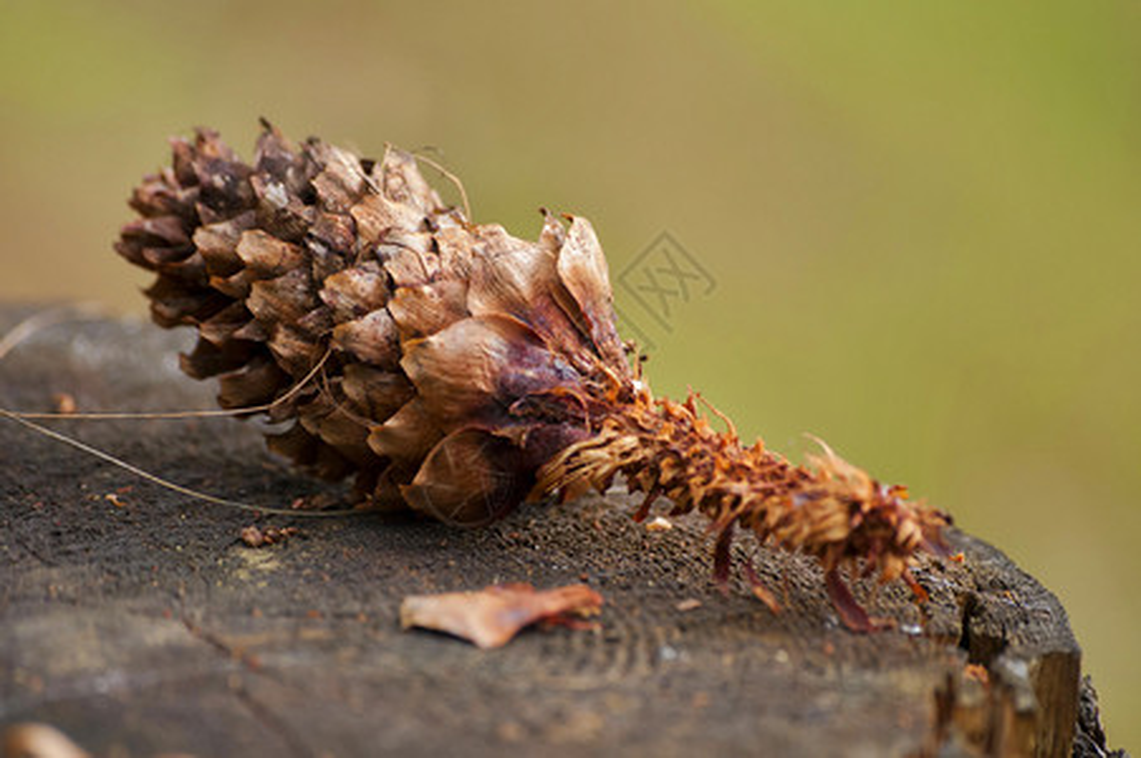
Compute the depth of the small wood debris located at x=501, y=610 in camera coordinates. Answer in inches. Roughly 7.5 in
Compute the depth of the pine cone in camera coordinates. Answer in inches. Roughly 8.2 in
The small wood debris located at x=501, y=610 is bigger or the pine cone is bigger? The pine cone
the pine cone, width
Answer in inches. Roughly 1.6 in
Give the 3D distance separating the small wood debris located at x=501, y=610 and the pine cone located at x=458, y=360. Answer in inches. Roughly 1.3 in
